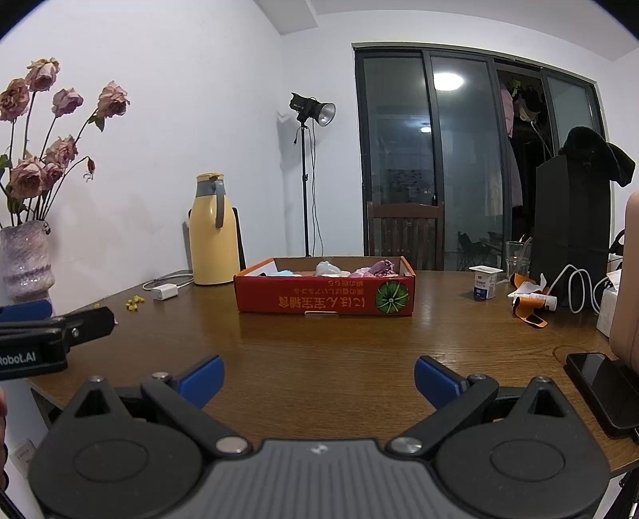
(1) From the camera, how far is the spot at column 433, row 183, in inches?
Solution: 81.4 inches.
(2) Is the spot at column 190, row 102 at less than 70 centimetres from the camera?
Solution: No.
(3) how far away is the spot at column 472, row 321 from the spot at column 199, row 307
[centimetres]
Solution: 53.3 centimetres.
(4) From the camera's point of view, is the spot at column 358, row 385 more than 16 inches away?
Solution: No.
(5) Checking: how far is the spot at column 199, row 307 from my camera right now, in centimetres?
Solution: 59.3 centimetres.
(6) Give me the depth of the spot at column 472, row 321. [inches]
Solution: 17.9 inches.
